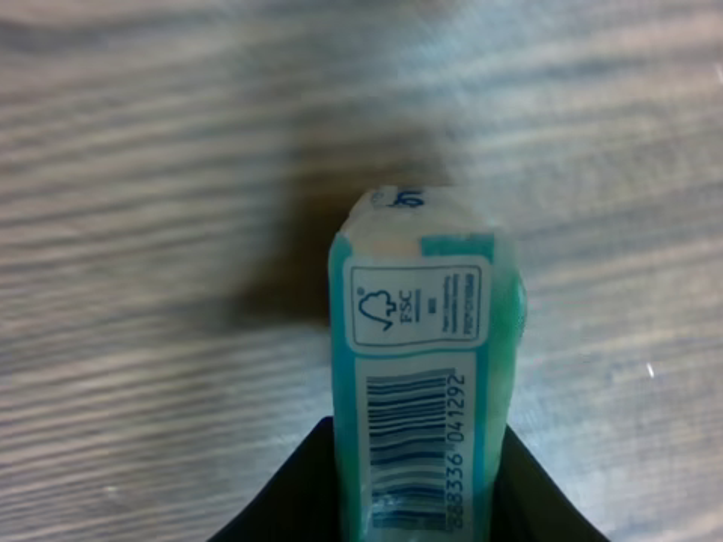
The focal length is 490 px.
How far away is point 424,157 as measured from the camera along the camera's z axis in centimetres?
10.9

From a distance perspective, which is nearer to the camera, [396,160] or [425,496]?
[425,496]

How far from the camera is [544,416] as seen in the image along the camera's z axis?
0.125m

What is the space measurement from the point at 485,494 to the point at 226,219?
0.258ft

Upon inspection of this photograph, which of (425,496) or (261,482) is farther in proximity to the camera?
(261,482)

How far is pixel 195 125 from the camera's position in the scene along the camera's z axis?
10.8 cm

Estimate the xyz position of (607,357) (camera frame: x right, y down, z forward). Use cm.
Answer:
(6.3, 2.2, 12.1)

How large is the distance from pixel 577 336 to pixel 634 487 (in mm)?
50

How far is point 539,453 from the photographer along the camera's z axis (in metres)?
0.128

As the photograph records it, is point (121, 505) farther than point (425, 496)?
Yes

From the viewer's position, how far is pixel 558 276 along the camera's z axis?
11.6 centimetres

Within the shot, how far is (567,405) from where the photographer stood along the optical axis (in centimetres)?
12.4

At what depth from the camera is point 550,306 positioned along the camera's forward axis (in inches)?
4.62

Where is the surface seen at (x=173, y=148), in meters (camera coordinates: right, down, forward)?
(-0.041, -0.027, 0.110)

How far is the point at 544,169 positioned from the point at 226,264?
0.251 ft

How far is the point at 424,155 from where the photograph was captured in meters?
0.109

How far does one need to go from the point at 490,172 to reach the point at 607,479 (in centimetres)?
9.1

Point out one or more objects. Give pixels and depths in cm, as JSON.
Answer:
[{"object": "slim teal box", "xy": [428, 375], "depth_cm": 6.8}]
